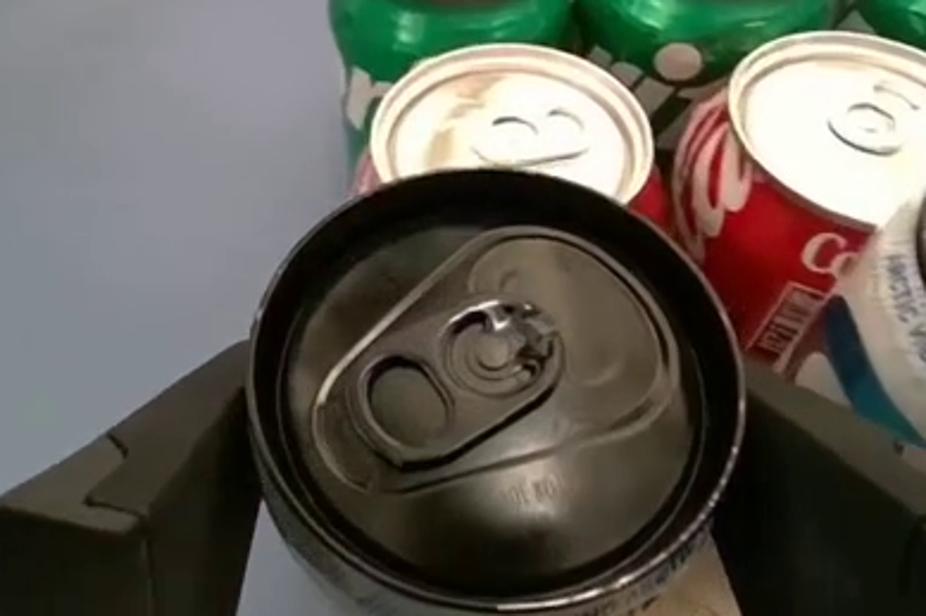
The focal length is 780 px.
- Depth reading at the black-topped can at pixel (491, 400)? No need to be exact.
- 9 cm.
